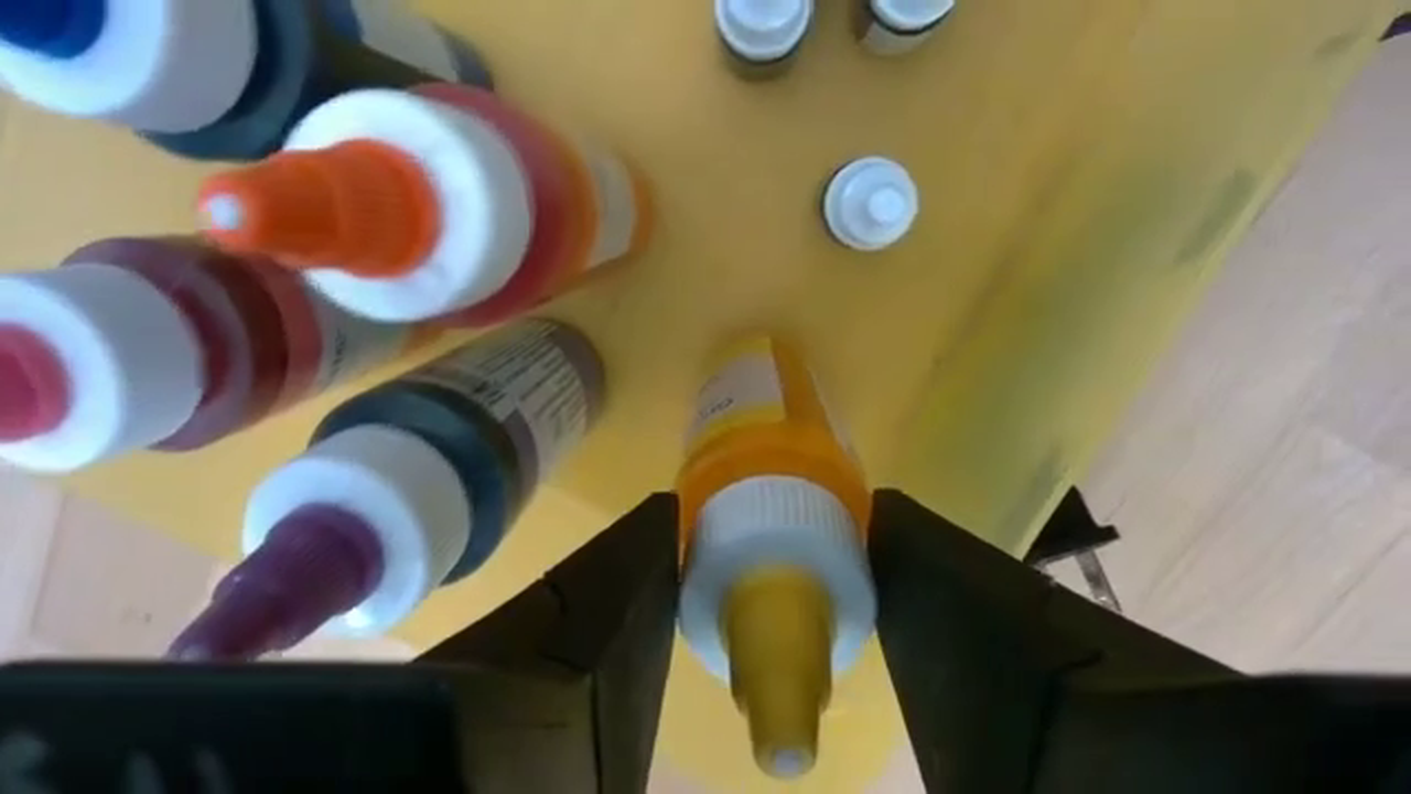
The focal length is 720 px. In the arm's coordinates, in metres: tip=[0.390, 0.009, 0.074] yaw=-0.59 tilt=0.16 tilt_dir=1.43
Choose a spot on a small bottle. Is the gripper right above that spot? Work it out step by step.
Small bottle: pixel (772, 486)
Where the gripper would land: (777, 529)
Gap right in the picture ~ -0.001 m
Gap up in the picture ~ 0.011 m
Picture right, in the arm's axes = (cos(yaw), sin(yaw)) = (cos(-0.59), sin(-0.59)) = (0.831, -0.556)
Picture up, in the arm's axes = (-sin(yaw), cos(yaw)) = (0.556, 0.831)
Move = gap right * picture right + gap up * picture up = -0.001 * (0.831, -0.556) + 0.011 * (0.556, 0.831) = (0.005, 0.010) m
New position = tip + move = (0.390, 0.009) + (0.005, 0.010) = (0.395, 0.019) m
Distance to move = sqrt(0.005**2 + 0.010**2) = 0.011 m
Lined up (within 0.02 m)? 0.011 < 0.02, so yes
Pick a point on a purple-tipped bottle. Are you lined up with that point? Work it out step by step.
Purple-tipped bottle: pixel (311, 574)
Where the gripper would land: (777, 529)
Gap right in the picture ~ -0.058 m
Gap up in the picture ~ 0.003 m
Picture right, in the arm's axes = (cos(yaw), sin(yaw)) = (cos(-0.59), sin(-0.59)) = (0.831, -0.556)
Picture up, in the arm's axes = (-sin(yaw), cos(yaw)) = (0.556, 0.831)
Move = gap right * picture right + gap up * picture up = -0.058 * (0.831, -0.556) + 0.003 * (0.556, 0.831) = (-0.047, 0.035) m
New position = tip + move = (0.390, 0.009) + (-0.047, 0.035) = (0.343, 0.044) m
Distance to move = sqrt((-0.047)**2 + 0.035**2) = 0.059 m
Lined up (within 0.02 m)? 0.059 >= 0.02, so no
